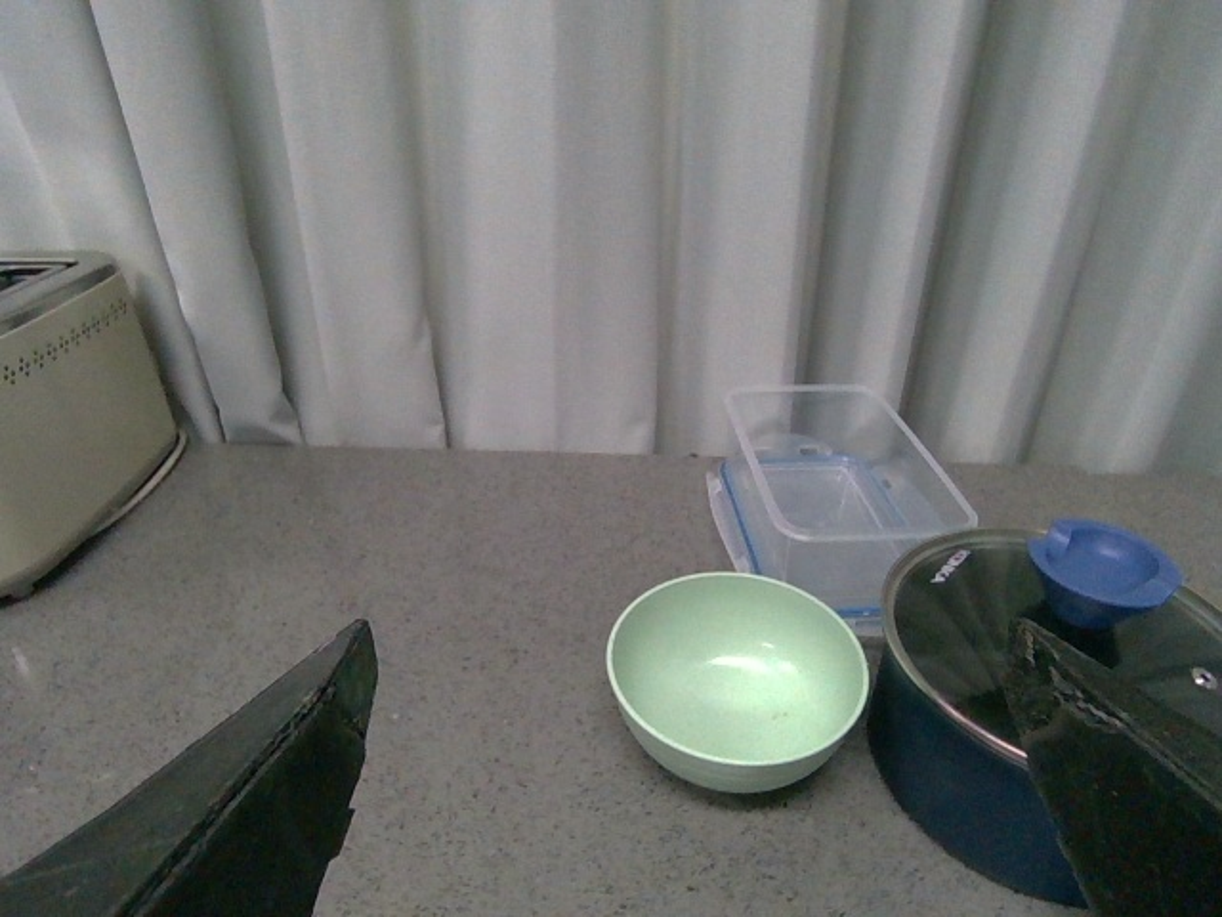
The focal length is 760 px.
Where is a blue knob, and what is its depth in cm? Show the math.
Position in the image: (1106, 570)
Opposite edges: (1045, 590), (1152, 544)
Size in the image = √((1152 - 1045)² + (590 - 544)²) = 116 px
True size ≈ 5.1 cm
Distance = focal length · true size / size in the image = 760 · 5.1 / 116 = 33.4 cm
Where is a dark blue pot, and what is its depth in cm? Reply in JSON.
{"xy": [955, 784], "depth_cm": 33.6}
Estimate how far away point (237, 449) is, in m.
0.70
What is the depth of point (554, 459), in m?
0.68
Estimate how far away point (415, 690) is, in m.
0.45
